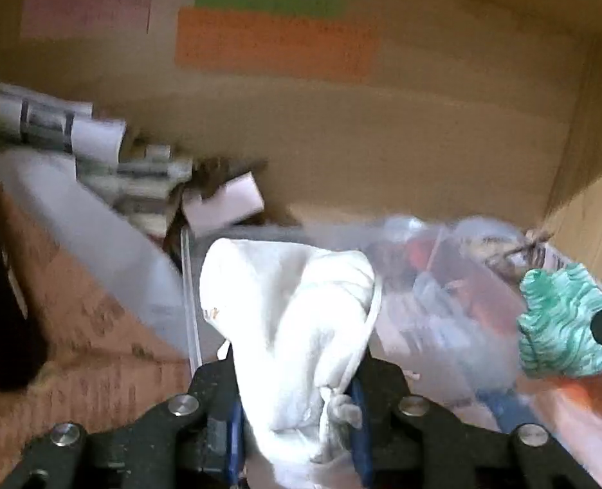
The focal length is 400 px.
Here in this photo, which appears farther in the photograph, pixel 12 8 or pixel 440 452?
pixel 12 8

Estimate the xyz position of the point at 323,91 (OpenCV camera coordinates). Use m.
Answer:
(0.024, -0.160, 0.391)

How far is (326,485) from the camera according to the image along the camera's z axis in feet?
0.301

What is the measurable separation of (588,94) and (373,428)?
1.833 ft

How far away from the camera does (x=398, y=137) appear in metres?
0.432

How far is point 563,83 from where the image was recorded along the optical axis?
0.419 metres

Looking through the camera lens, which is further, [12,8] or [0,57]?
[0,57]

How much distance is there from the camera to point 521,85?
0.416 meters

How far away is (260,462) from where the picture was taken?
0.085m

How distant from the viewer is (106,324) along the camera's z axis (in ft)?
0.836

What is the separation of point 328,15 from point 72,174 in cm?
28.2

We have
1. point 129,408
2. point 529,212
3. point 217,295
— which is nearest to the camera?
point 217,295

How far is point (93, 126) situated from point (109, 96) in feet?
0.431

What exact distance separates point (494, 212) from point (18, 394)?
0.578 metres

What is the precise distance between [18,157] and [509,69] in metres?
0.514

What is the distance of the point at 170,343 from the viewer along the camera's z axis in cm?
27.2

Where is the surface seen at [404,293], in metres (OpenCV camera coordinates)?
(0.109, 0.052, 0.405)

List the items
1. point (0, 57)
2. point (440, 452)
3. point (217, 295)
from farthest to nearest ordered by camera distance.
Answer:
point (0, 57), point (217, 295), point (440, 452)

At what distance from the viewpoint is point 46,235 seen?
0.229m

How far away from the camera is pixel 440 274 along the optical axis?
38.6cm

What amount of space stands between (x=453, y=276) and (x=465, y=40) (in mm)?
266

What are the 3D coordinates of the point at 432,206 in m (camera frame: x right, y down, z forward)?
(0.168, -0.048, 0.485)

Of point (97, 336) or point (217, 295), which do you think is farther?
point (97, 336)
